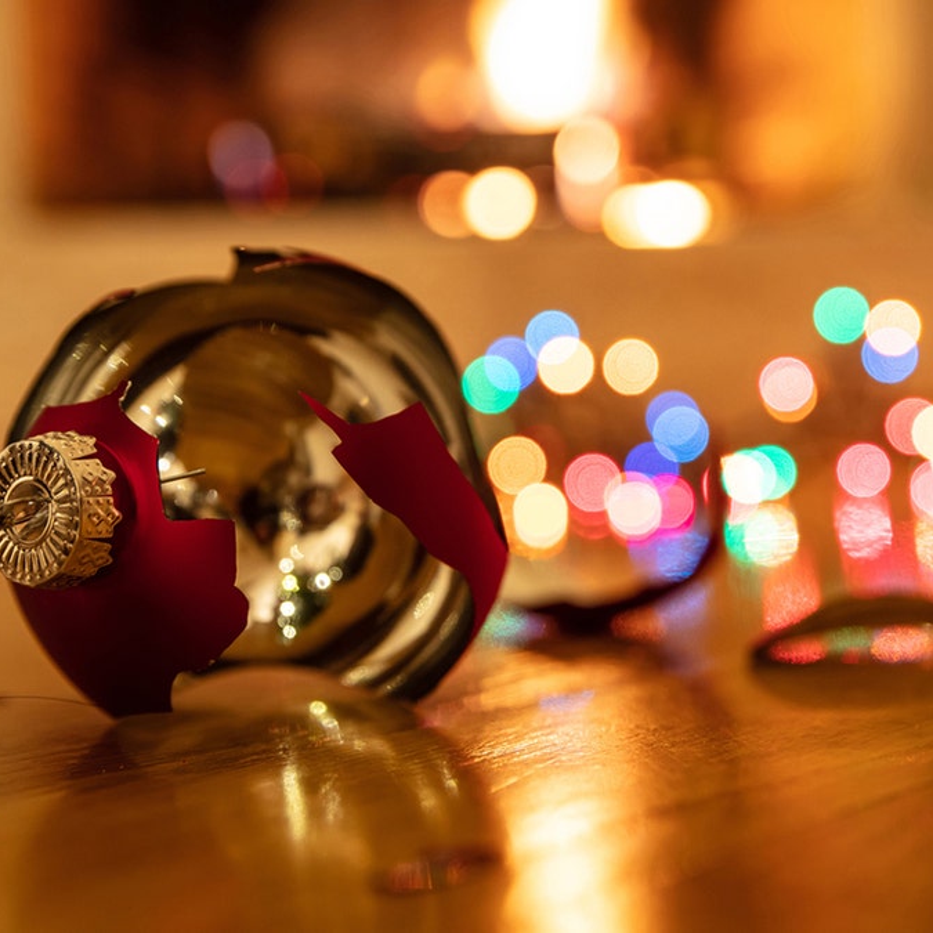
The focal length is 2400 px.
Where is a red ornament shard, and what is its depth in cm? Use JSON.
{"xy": [140, 581], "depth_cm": 33.2}
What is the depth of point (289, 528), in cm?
35.3
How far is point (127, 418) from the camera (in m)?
0.34
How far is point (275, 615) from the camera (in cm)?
35.4
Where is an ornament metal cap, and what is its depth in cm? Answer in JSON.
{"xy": [49, 510], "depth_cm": 32.5}
